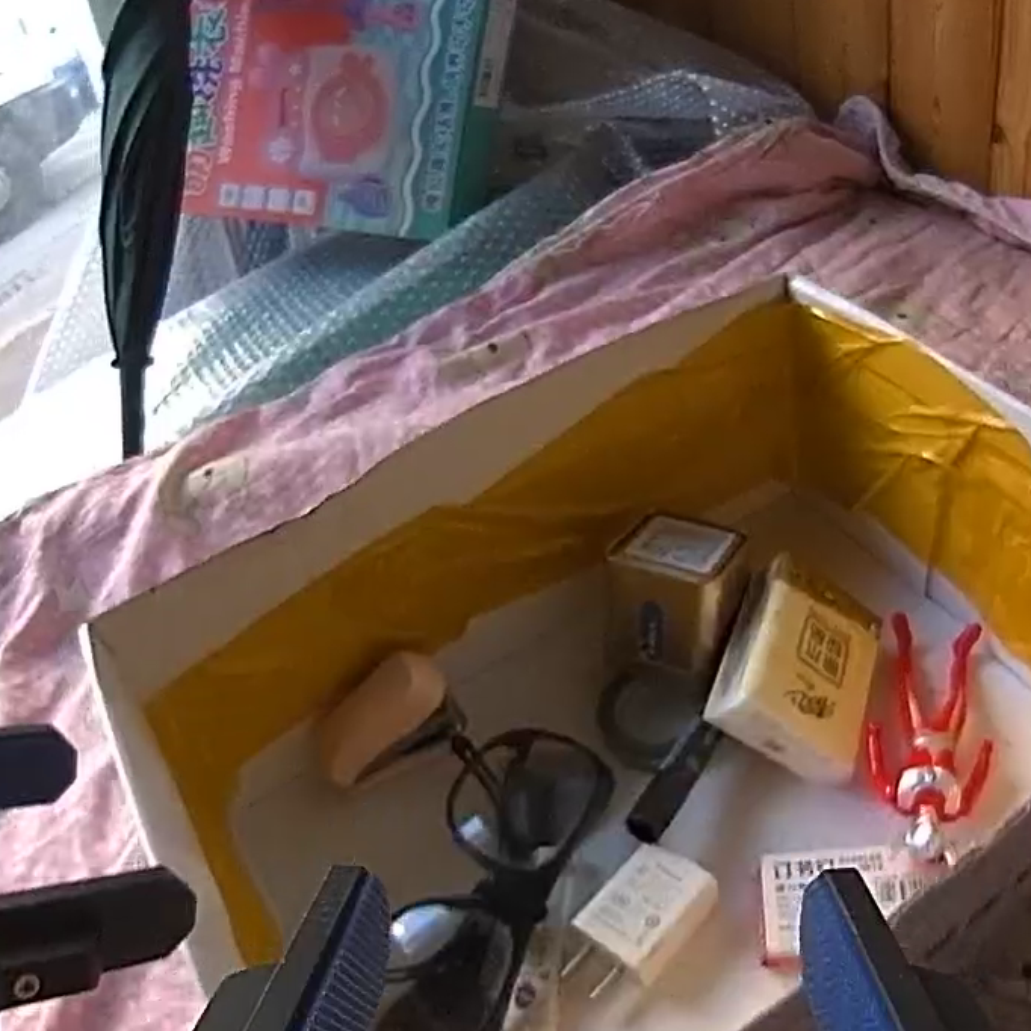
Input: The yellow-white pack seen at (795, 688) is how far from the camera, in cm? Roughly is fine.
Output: about 33 centimetres
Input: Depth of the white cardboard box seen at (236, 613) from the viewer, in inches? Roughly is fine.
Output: about 12 inches
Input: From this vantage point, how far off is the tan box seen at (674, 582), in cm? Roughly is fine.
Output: about 34 centimetres
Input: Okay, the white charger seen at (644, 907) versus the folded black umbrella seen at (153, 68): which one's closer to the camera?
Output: the white charger
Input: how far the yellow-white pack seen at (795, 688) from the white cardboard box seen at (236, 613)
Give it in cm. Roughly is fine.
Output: about 20 centimetres
